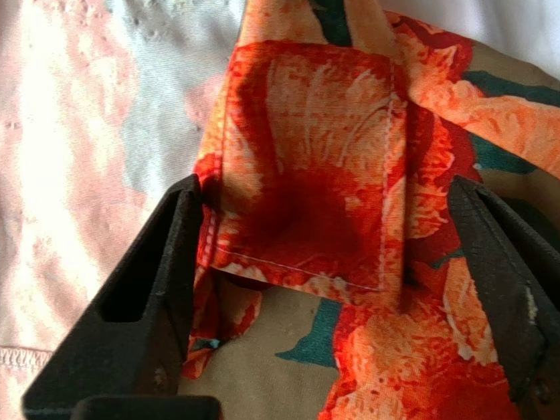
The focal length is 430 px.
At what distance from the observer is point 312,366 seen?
142 mm

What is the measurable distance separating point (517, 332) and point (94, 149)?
0.15 meters

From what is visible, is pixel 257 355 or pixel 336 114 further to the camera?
pixel 257 355

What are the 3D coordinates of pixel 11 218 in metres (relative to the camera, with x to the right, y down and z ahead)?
(-0.107, 0.003, 0.175)

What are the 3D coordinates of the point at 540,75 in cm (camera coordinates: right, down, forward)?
(8.4, -4.3, 13.4)

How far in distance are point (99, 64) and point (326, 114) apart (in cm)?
10.5

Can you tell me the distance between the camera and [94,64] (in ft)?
0.57

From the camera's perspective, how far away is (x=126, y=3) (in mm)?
171

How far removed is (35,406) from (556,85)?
0.515ft

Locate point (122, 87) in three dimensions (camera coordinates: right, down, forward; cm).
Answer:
(-6.1, -4.8, 17.0)

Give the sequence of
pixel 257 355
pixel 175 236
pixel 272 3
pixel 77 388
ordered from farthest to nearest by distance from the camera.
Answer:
pixel 257 355
pixel 272 3
pixel 175 236
pixel 77 388

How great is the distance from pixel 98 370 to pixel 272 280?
0.06 m

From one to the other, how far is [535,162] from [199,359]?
0.419 feet

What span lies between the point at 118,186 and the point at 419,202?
111 millimetres

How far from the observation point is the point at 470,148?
135 mm

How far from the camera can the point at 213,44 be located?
16.2cm

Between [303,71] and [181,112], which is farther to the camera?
[181,112]

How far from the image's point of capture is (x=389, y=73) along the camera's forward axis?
0.12m

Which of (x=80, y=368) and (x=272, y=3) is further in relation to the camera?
(x=272, y=3)

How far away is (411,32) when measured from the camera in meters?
0.14

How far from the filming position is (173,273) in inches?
3.46

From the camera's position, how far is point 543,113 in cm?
13.1

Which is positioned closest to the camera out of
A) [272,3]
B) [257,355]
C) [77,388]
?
[77,388]
